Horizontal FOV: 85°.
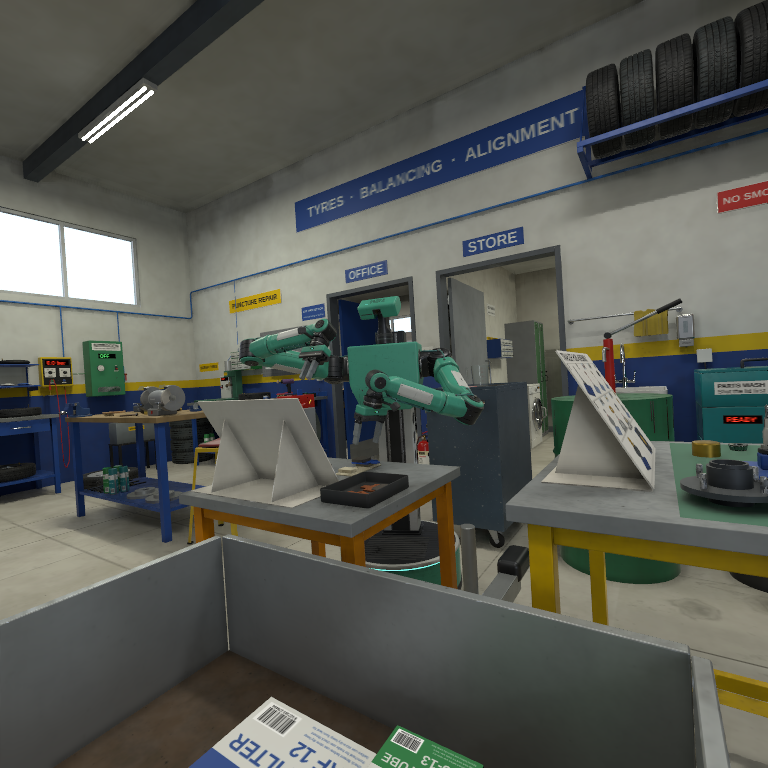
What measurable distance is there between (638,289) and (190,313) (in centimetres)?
616.1

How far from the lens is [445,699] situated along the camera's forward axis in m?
0.684

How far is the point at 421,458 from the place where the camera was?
13.888ft

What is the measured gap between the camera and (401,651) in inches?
28.62

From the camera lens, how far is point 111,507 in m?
3.934

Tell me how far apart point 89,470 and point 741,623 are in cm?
647.1

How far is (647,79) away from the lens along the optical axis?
109.79 inches

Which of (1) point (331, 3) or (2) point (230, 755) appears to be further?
(1) point (331, 3)

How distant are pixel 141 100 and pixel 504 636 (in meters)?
4.802

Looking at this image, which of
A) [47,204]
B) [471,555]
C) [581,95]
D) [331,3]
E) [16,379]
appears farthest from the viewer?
[47,204]

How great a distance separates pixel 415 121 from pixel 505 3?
4.396 feet

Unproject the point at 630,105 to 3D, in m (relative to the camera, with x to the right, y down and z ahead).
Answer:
(1.693, -1.912, 2.875)

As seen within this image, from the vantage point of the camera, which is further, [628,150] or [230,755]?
[628,150]

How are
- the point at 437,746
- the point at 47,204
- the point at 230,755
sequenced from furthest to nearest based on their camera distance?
the point at 47,204
the point at 230,755
the point at 437,746

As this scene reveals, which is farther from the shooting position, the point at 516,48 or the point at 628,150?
the point at 516,48

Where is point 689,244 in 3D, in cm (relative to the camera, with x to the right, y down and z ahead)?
(233.8, -106.8, 320.5)

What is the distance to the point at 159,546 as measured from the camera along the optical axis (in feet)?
9.390

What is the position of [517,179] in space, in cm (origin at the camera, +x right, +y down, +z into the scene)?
(123.8, -189.6, 388.2)

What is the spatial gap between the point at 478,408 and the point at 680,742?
1.046 metres

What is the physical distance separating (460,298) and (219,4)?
314.0 cm

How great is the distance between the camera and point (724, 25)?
2597 mm

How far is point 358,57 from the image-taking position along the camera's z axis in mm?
3701

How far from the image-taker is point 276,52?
3.591m
